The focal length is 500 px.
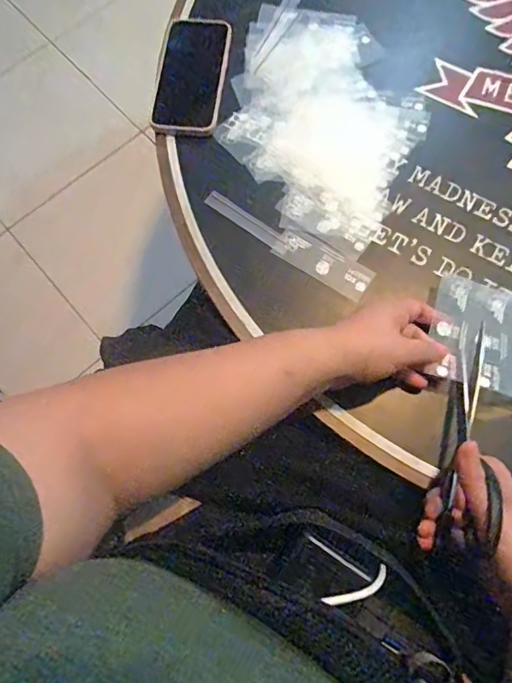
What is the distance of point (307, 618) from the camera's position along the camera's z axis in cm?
33.2

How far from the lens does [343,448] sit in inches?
17.51

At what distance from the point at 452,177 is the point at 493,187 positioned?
0.042 meters

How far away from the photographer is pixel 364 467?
437 millimetres

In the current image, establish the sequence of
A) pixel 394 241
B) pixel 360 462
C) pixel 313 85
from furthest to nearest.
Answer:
pixel 313 85 → pixel 394 241 → pixel 360 462

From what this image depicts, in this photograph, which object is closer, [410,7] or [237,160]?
[237,160]

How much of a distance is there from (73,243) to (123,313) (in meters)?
0.206

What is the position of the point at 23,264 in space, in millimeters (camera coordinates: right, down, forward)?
(-535, -178, 1141)

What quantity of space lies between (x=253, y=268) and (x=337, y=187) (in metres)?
0.128

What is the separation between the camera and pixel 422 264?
497 millimetres

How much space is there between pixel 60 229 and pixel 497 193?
97.8 centimetres

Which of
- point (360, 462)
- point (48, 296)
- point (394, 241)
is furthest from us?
point (48, 296)

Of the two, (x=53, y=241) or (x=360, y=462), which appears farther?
(x=53, y=241)

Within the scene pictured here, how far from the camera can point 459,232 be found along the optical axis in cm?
50.7

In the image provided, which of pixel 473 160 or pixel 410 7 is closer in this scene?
pixel 473 160

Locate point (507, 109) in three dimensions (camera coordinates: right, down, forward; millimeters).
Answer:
(279, -258, 551)

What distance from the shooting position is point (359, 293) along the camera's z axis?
491 millimetres

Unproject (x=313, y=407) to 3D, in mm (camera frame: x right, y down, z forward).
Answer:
(53, 60, 455)

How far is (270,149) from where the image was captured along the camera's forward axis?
54.7 cm

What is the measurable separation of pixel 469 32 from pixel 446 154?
0.173 metres

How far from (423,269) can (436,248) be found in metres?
0.028

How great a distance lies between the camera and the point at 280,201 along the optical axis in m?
0.525

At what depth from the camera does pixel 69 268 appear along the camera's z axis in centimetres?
115.4
